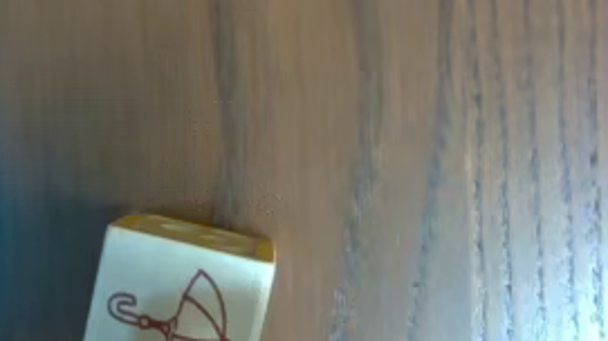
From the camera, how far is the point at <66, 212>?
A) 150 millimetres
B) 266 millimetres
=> A)
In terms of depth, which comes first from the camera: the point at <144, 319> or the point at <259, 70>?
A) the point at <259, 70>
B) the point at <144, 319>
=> B)
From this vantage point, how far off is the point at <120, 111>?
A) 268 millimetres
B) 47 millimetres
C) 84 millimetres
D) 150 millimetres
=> D)
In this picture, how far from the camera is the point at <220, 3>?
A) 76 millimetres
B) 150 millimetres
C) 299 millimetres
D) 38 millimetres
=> B)
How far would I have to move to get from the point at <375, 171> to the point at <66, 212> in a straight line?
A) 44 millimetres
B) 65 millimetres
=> B)
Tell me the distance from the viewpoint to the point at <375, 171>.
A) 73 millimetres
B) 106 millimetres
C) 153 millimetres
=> C)
